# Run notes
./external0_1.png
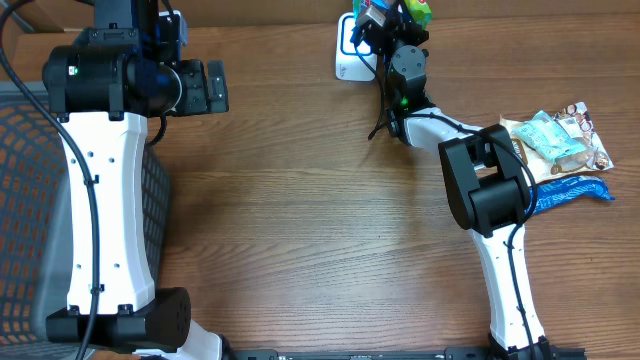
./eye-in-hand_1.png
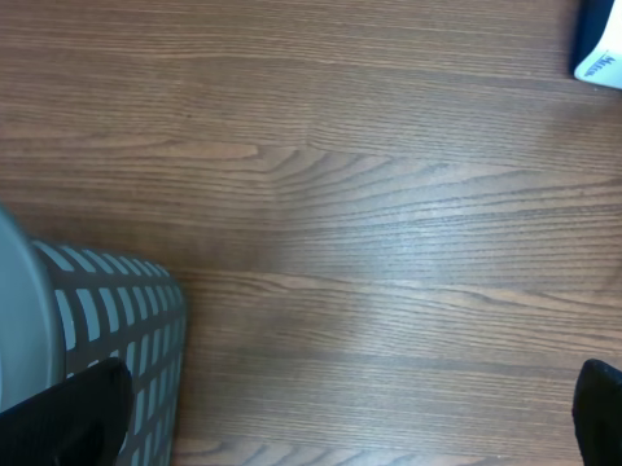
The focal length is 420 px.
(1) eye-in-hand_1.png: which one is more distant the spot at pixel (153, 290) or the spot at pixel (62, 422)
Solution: The spot at pixel (153, 290)
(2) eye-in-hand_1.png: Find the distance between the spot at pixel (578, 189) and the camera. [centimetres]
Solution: 40.5 cm
